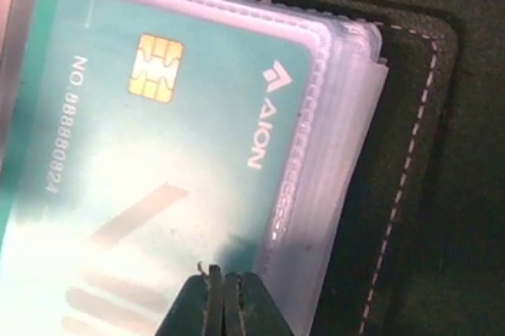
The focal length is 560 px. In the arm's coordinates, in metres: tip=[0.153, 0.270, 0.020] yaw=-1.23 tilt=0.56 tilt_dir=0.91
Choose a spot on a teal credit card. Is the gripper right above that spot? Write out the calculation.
Teal credit card: pixel (153, 125)
Where the gripper would land: (246, 280)
Offset right in the picture ≈ -0.013 m
Offset up in the picture ≈ 0.030 m
Picture right, in the arm's axes = (cos(yaw), sin(yaw)) = (cos(-1.23), sin(-1.23)) = (0.334, -0.942)
Picture up, in the arm's axes = (-sin(yaw), cos(yaw)) = (0.942, 0.334)
Move = offset right * picture right + offset up * picture up = -0.013 * (0.334, -0.942) + 0.030 * (0.942, 0.334) = (0.024, 0.022) m
New position = tip + move = (0.153, 0.270) + (0.024, 0.022) = (0.177, 0.292) m
Length of the move = sqrt(0.024^2 + 0.022^2) = 0.033 m
Lined up (within 0.02 m)? 0.033 >= 0.02, so no
